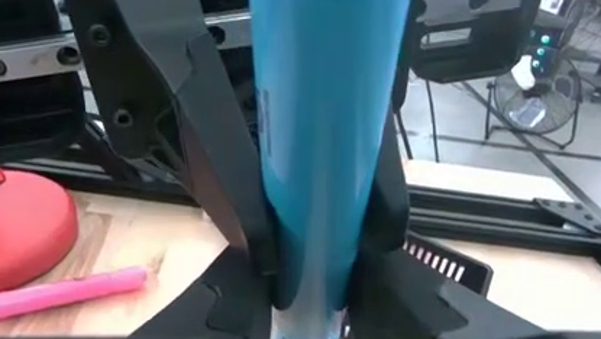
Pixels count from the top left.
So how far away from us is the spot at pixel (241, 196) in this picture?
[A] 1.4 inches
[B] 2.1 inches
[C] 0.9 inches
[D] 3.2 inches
[D] 3.2 inches

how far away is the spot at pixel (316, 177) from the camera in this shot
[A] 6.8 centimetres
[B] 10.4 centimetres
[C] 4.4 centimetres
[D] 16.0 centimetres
[A] 6.8 centimetres

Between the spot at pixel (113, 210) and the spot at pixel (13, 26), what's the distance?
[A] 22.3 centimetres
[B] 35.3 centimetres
[B] 35.3 centimetres

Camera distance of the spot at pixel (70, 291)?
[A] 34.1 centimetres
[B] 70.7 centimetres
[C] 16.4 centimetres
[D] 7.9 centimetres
[A] 34.1 centimetres

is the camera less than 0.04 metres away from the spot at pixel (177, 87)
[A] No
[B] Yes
[A] No

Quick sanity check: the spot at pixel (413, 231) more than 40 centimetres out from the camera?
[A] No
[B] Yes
[B] Yes

